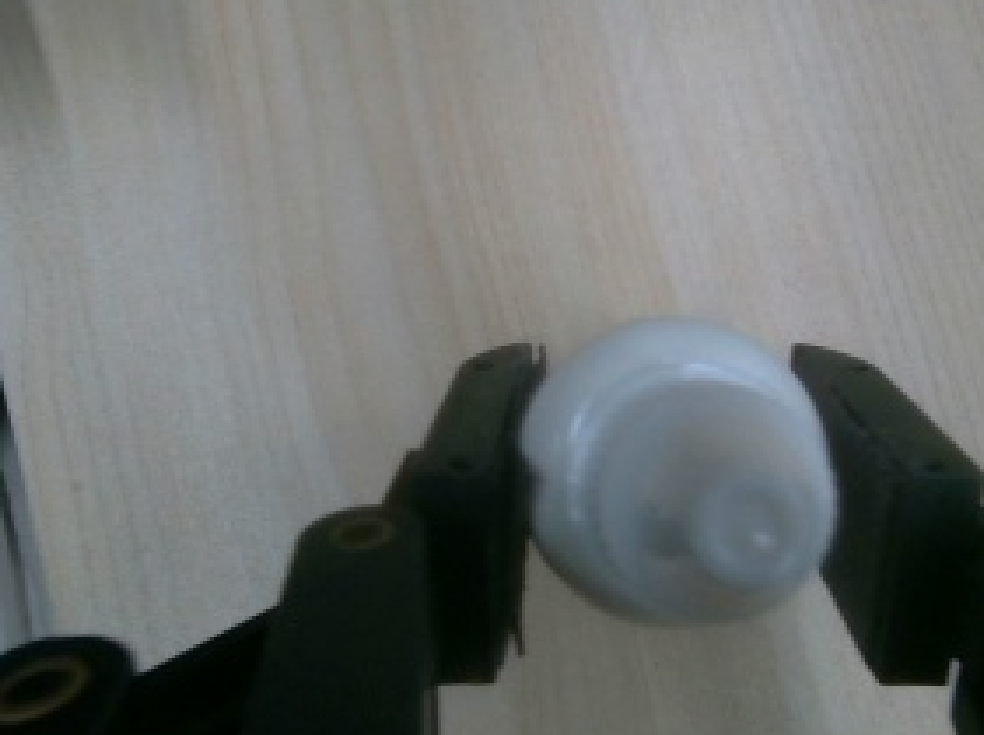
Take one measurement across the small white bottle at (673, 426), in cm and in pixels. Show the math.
Physical size ≈ 3.4 cm
Opposite edges: (660, 319), (699, 621)
Size in pixels = √((699 − 660)² + (621 − 319)²) = 305 px
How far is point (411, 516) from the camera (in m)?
0.07
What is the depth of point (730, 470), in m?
0.07
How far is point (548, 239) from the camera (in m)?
0.12
